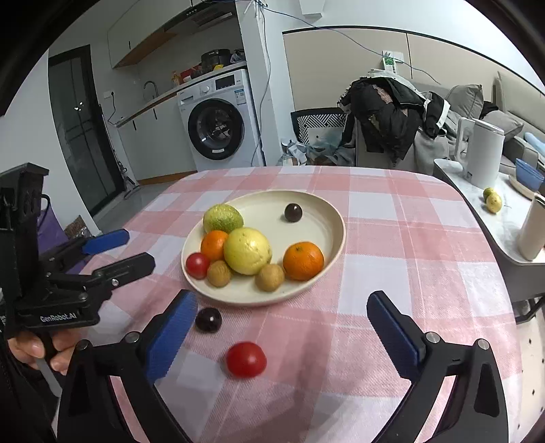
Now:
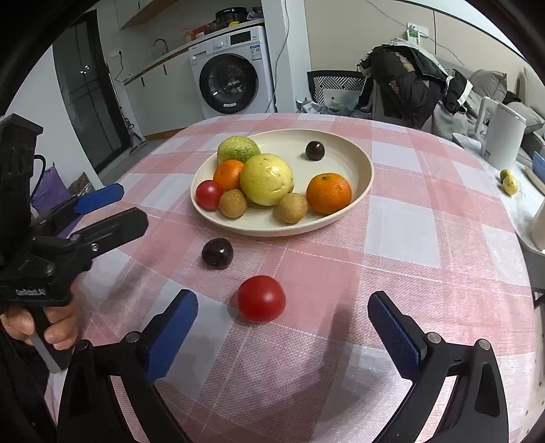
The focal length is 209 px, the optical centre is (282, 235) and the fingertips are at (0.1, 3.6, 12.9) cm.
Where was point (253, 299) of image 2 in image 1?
[239, 360]
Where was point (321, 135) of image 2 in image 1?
[299, 195]
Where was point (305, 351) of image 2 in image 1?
[286, 399]
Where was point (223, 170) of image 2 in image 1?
[208, 241]
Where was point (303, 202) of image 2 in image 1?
[279, 272]
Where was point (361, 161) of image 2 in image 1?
[335, 220]
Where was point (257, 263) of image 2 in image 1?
[242, 328]
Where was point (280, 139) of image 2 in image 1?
[260, 202]
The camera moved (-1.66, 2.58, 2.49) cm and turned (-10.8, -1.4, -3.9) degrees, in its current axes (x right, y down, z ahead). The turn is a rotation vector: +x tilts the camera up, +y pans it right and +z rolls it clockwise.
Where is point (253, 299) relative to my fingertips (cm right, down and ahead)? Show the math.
Same point in image 1: (239, 360)
Lens distortion: too large to triangulate
Depth by eye ≈ 12.7 cm
Right of the camera = (x - centre x) * depth / focal length = (253 - 282) * 12.7 / 209 = -1.8 cm
Down from the camera = (y - centre y) * depth / focal length = (299 - 235) * 12.7 / 209 = 3.9 cm
From the fingertips = (right, down, depth) - fingertips = (-1.8, 3.9, 12.7) - (0.1, 3.6, 12.9) = (-1.9, 0.3, -0.2) cm
If I closed now, would that point be between the fingertips? yes
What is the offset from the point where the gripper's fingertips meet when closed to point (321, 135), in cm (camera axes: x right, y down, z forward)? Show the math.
Same point in image 1: (299, 195)
Lens distortion: too large to triangulate
Depth by eye ≈ 25.9 cm
Right of the camera ≈ 5.4 cm
Down from the camera ≈ -13.6 cm
From the fingertips = (right, down, depth) - fingertips = (5.4, -13.6, 25.9) - (0.1, 3.6, 12.9) = (5.3, -17.2, 13.0) cm
If I closed now, would that point be between the fingertips? no
